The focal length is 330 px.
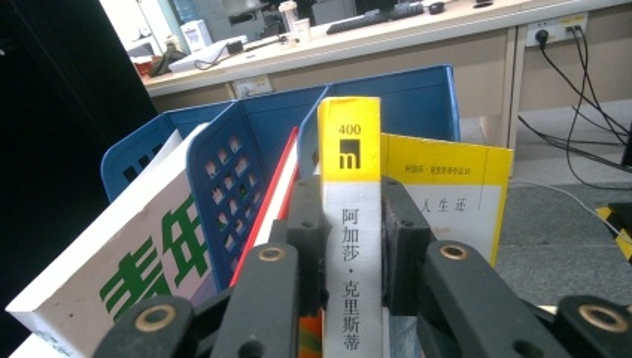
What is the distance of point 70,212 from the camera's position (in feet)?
4.412

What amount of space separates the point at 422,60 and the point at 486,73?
25.5cm

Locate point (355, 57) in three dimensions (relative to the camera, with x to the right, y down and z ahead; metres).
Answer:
(0.163, -0.502, 1.330)

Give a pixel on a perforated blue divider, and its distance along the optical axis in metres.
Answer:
(224, 202), 0.248 metres

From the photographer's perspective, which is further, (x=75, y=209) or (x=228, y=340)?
(x=75, y=209)

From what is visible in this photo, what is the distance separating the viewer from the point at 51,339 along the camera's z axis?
0.141 m

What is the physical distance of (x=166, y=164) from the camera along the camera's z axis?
0.736ft

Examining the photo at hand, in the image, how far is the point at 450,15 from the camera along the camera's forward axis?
1220mm

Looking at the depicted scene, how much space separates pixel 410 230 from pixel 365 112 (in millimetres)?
33

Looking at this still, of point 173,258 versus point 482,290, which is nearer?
point 482,290

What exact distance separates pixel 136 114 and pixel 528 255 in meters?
1.607

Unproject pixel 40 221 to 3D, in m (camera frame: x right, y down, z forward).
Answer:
(-1.061, 0.162, 1.240)

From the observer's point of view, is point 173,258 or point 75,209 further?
point 75,209

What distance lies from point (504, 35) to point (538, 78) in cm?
22.2

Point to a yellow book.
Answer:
(447, 194)

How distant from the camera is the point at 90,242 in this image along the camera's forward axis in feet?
0.535

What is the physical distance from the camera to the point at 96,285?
155 mm

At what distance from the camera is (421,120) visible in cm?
24.1

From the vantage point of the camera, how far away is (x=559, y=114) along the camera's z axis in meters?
1.805
